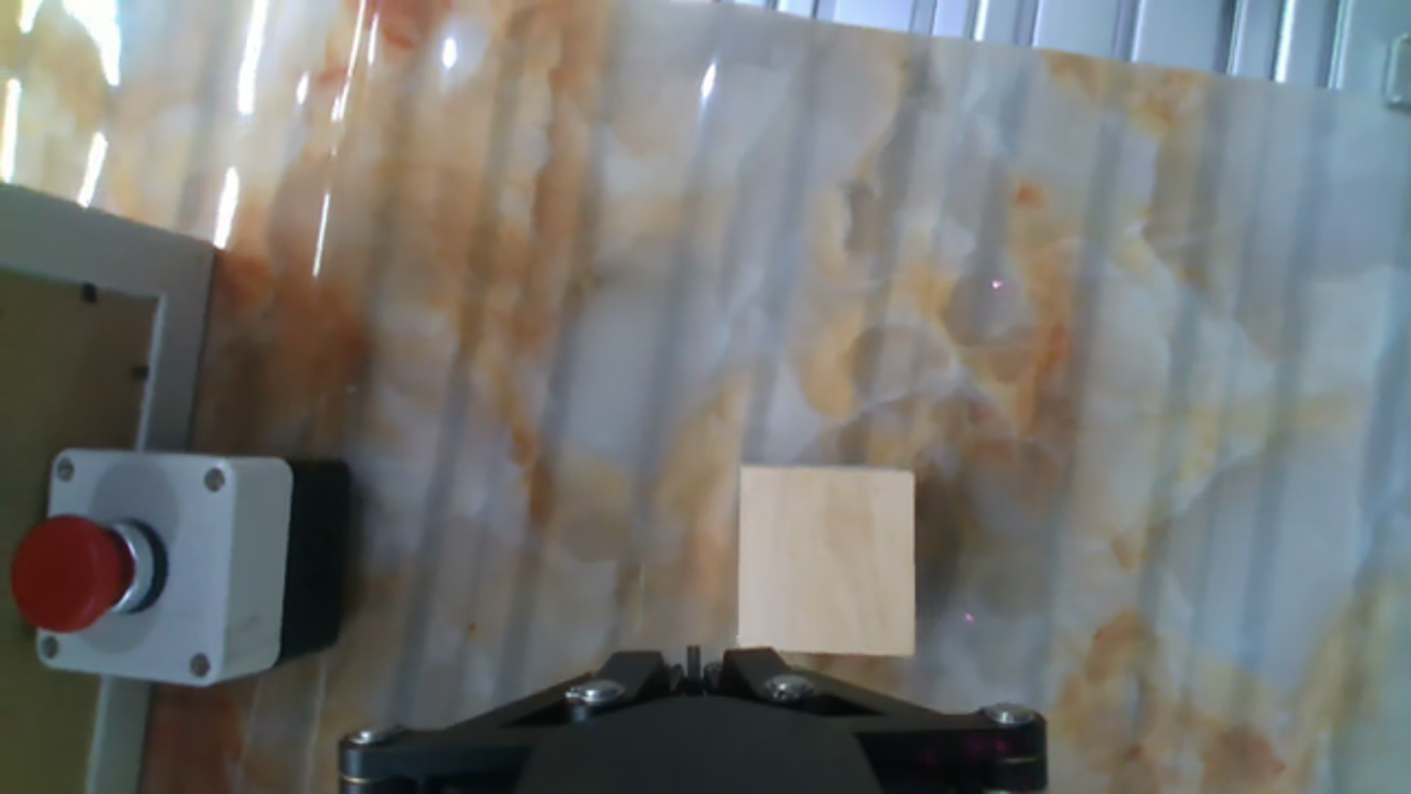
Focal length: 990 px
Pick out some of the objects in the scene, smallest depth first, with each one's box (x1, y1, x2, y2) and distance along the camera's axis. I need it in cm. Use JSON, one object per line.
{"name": "red emergency stop button", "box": [11, 516, 134, 633], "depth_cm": 29.6}
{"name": "wooden block", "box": [739, 465, 915, 655], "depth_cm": 33.2}

